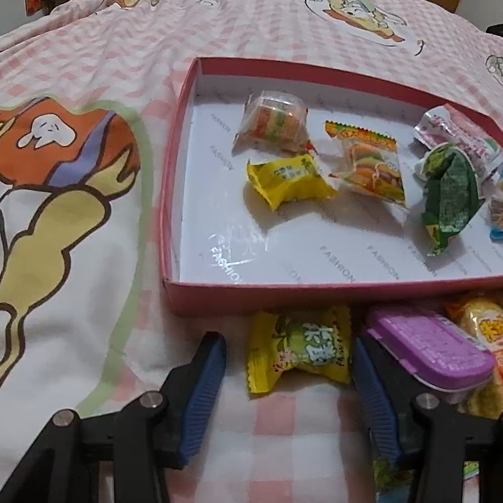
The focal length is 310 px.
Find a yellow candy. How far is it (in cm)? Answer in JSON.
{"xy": [281, 180], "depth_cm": 14.8}
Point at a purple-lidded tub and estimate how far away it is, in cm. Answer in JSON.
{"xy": [427, 345], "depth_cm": 10.3}
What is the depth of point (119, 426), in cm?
6.2
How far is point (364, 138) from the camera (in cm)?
16.8
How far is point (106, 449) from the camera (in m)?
0.06
